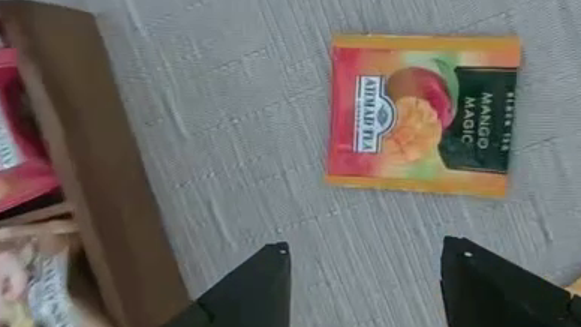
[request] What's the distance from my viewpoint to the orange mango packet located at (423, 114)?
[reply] 0.20 m
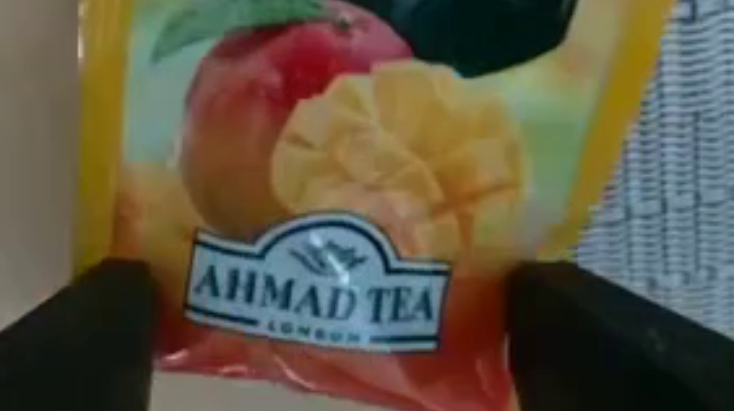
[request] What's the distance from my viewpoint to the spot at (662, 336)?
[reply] 0.08 m
